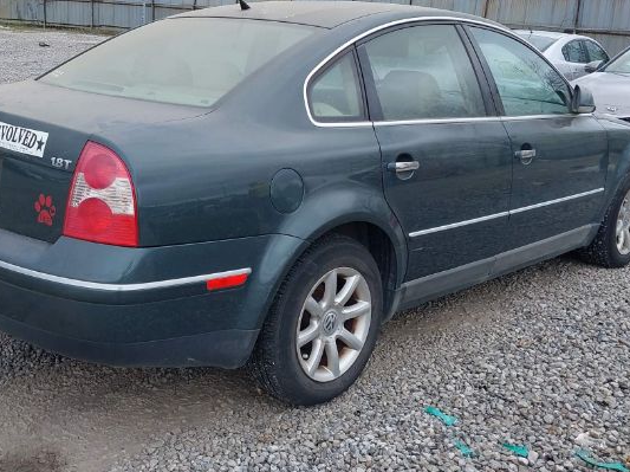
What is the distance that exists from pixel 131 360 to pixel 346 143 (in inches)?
48.5

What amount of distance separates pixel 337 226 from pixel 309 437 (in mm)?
850

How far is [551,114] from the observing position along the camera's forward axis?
4.56 m

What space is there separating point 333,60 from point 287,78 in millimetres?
284

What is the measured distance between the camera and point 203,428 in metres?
3.19

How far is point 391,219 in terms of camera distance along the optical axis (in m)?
3.43

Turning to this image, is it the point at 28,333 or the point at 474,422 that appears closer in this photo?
the point at 28,333

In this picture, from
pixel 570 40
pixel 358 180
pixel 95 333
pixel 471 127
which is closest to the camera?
pixel 95 333

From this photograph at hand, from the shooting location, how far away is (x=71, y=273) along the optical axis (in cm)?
263

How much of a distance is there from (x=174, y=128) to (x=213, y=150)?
6.7 inches

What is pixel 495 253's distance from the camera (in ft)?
13.8

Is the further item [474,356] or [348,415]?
[474,356]

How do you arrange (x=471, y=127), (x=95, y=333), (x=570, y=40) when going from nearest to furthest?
(x=95, y=333) < (x=471, y=127) < (x=570, y=40)

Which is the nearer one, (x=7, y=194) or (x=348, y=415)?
(x=7, y=194)

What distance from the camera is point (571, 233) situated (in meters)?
4.92

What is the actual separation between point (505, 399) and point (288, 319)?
1.16 metres

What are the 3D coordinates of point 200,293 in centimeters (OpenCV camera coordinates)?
(-41, 21, 280)

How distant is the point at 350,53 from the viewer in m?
3.46

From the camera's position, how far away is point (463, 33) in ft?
13.6

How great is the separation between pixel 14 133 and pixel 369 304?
1.65 meters

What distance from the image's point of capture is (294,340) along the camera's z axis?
3156 mm

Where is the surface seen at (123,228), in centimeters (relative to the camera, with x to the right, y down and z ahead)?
(-65, -2, 261)

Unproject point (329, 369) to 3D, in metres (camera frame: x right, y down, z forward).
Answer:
(0.06, 0.57, 3.38)
